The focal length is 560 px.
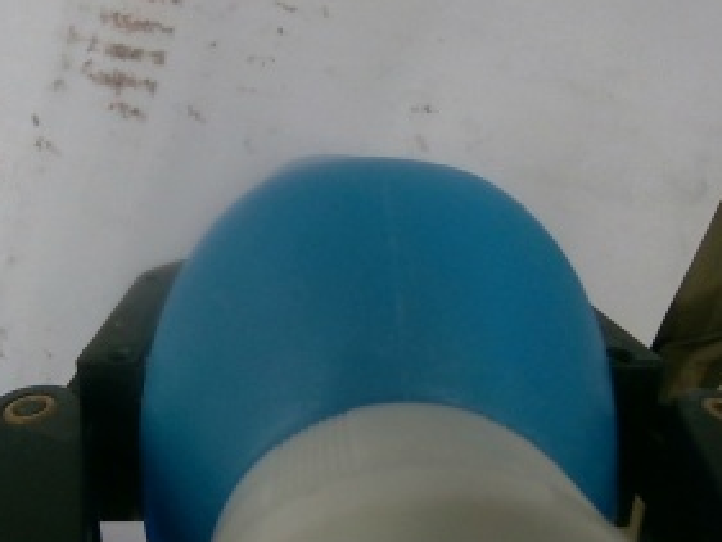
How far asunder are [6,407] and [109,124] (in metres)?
0.168

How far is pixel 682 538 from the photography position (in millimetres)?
70

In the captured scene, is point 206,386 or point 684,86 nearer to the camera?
point 206,386

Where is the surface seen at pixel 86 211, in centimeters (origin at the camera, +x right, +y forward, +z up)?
(-11.0, 21.0, 2.4)

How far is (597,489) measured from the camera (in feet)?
0.250

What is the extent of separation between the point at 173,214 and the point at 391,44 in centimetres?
10.7

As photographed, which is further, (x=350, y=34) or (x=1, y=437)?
(x=350, y=34)

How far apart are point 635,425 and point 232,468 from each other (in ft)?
0.187

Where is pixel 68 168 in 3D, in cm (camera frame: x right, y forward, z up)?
(-11.6, 20.7, 4.1)

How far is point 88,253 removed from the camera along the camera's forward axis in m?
0.212

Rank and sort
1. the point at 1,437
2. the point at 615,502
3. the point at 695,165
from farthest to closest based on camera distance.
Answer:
the point at 695,165 > the point at 615,502 > the point at 1,437

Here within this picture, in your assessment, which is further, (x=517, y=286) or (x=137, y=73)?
(x=137, y=73)

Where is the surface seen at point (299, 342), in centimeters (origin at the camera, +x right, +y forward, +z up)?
(-0.8, 6.8, -0.9)

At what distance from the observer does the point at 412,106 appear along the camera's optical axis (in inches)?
8.57

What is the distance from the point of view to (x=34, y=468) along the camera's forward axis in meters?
0.056

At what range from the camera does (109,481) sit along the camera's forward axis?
75 mm

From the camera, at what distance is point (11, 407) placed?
6.6 cm

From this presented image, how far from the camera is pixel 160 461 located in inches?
2.74

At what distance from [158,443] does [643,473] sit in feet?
0.217

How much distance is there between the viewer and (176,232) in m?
0.216

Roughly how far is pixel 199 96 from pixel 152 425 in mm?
167

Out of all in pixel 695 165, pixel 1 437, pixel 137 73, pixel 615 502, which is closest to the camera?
pixel 1 437

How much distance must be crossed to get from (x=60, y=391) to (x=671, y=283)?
234 millimetres
